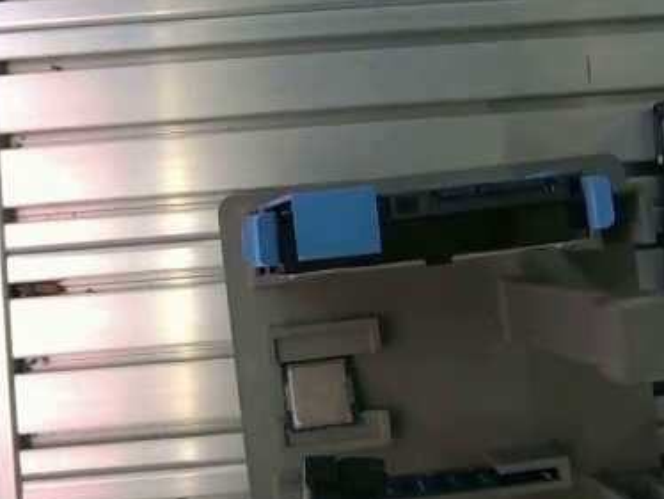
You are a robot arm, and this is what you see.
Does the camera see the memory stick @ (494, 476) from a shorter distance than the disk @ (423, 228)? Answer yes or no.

no

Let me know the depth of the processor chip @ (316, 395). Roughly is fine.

about 0.36 m

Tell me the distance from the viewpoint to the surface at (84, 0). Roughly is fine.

about 0.37 m

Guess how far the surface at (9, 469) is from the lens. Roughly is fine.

about 0.37 m

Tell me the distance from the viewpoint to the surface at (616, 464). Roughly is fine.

about 0.38 m

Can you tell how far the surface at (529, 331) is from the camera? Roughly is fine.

about 0.35 m

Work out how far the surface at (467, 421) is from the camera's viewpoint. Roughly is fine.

about 0.38 m

